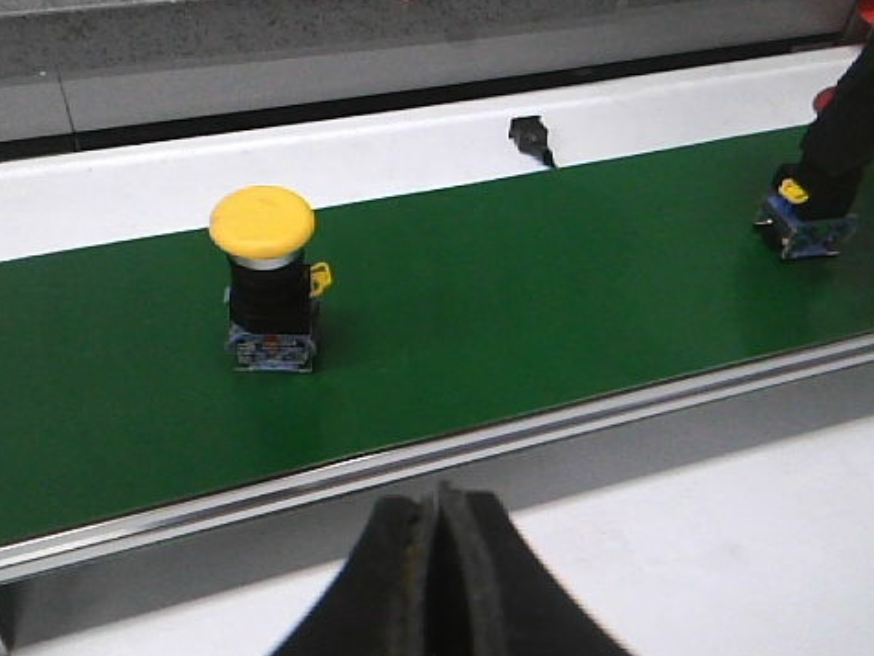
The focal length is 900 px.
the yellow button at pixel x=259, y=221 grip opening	36 mm
